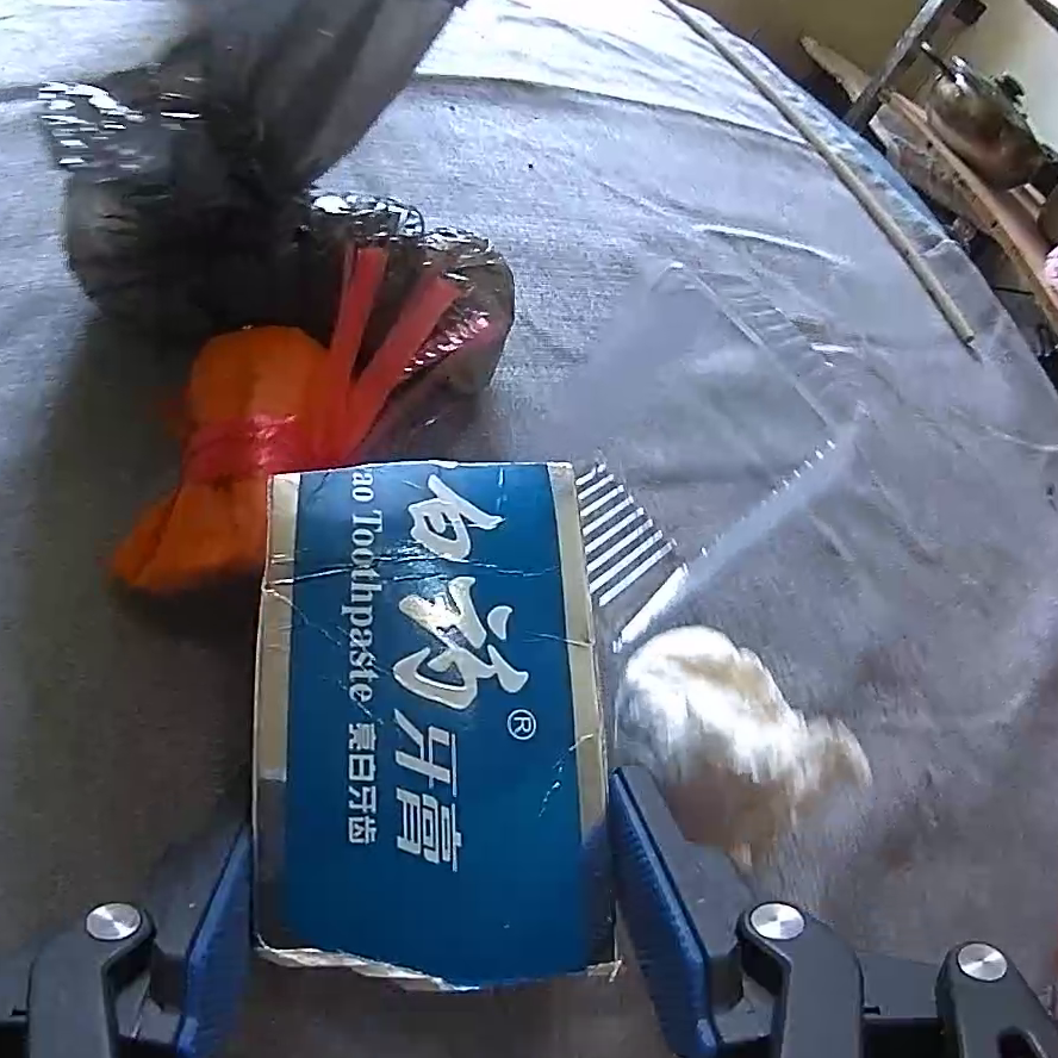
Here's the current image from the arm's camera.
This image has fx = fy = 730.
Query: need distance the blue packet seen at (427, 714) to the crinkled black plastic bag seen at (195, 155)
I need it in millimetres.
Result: 124mm
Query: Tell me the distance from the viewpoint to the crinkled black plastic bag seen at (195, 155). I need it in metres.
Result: 0.130m
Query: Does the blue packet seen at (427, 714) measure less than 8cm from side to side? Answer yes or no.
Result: Yes
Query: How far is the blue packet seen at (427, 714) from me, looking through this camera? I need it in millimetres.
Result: 106mm
